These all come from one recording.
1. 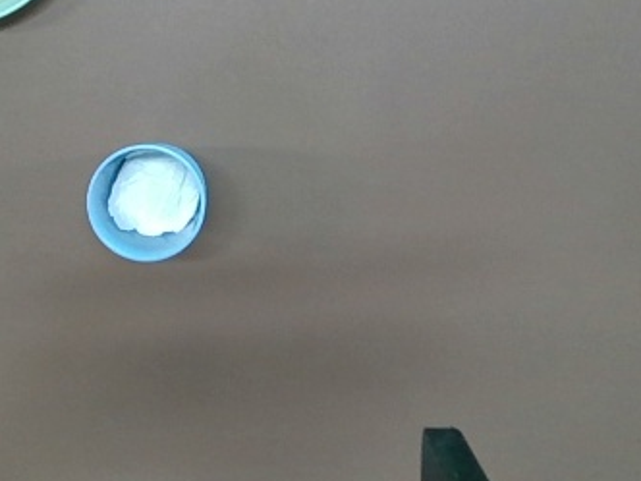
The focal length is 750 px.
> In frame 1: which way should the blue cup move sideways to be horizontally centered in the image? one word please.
right
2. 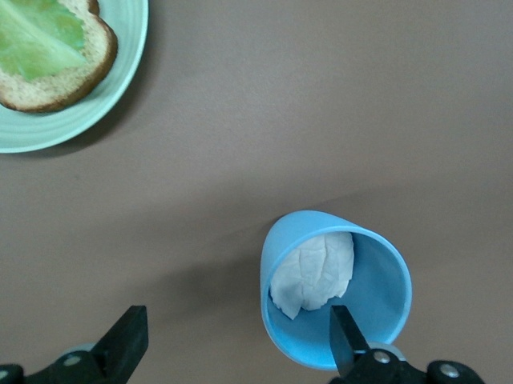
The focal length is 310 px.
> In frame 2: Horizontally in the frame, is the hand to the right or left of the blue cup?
left
